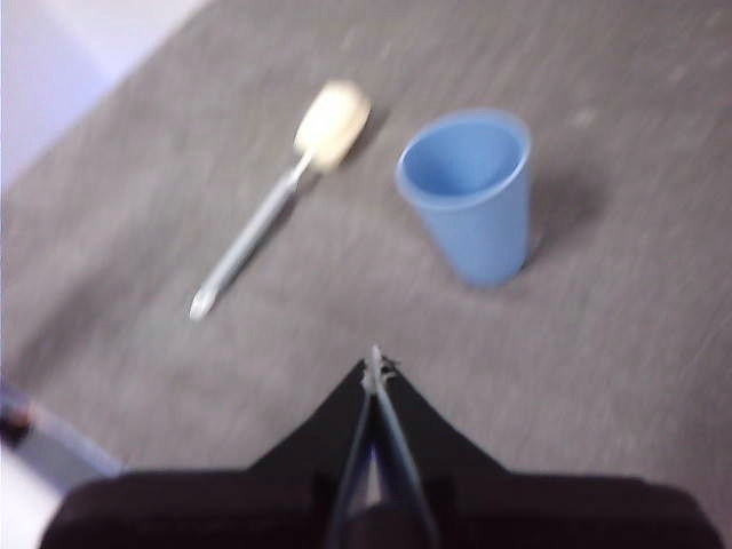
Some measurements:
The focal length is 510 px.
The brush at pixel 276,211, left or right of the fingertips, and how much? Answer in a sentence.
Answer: The lateral offset of the brush at pixel 276,211 from the gripper fingertips is 98 millimetres left.
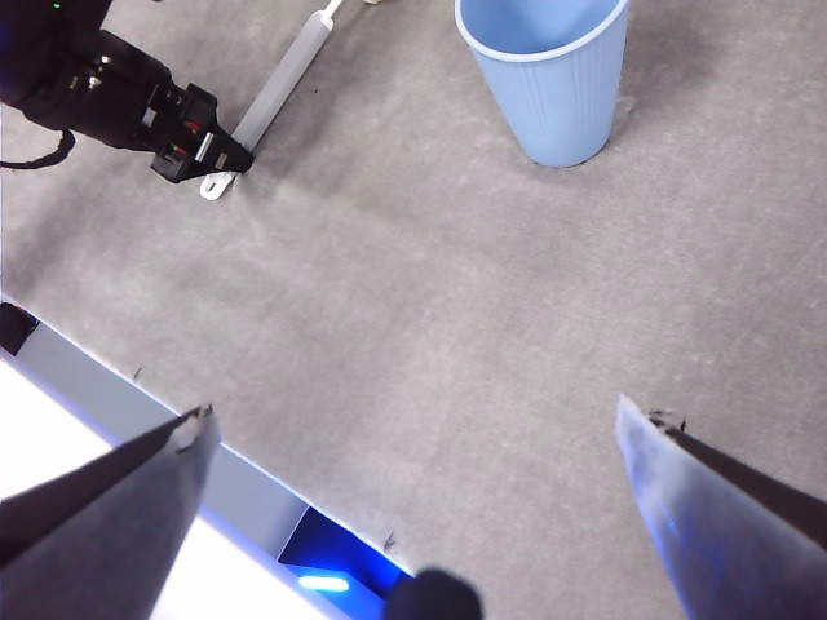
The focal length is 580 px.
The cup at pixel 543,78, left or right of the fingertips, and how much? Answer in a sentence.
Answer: The lateral offset of the cup at pixel 543,78 from the gripper fingertips is 55 millimetres right.
